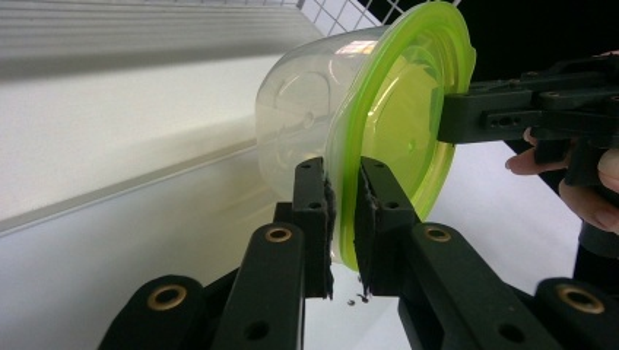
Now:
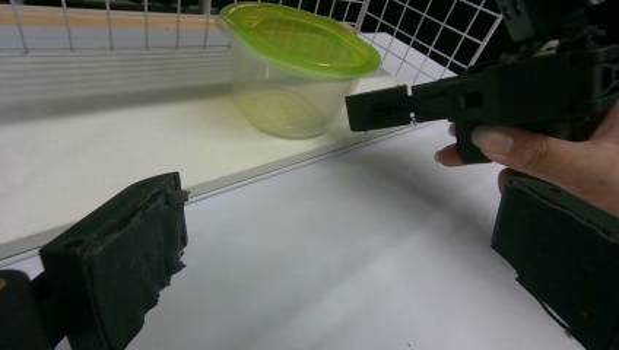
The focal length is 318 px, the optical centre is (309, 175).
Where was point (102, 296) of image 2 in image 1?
on the gripper
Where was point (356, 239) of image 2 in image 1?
hidden
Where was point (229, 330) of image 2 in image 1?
out of view
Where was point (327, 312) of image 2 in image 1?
hidden
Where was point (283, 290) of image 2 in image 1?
hidden
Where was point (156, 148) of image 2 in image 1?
[30, 143]
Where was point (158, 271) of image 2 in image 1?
on the gripper
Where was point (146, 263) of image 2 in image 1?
on the gripper
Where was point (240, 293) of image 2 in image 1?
hidden
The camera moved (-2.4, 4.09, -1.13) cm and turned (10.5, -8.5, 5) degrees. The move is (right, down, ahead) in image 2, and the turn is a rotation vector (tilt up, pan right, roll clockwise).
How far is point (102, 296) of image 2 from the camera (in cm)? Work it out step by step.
Match in image 1: it moves with the camera, so can't triangulate
Depth ≈ 5.5 cm
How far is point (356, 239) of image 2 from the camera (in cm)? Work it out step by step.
Match in image 1: hidden, so can't triangulate
Depth ≈ 19.5 cm
